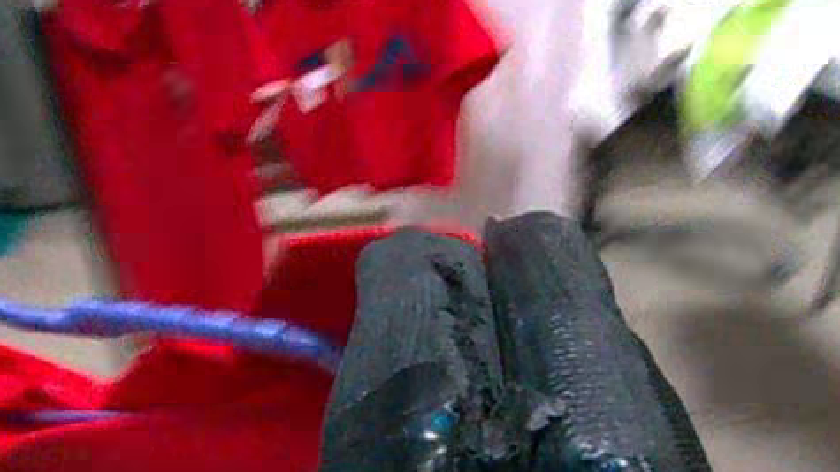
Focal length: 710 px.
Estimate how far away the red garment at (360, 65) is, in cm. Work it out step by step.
Physical span: about 27.8 cm
Endpoints: (269, 76), (497, 50)
Span in the image = sqrt((497 - 269)^2 + (76 - 50)^2) = 229 px
Distance = focal length * physical span / span in the image = 710 * 27.8 / 229 = 86.2 cm
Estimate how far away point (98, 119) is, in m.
0.974
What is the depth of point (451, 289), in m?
0.072
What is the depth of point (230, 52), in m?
0.838
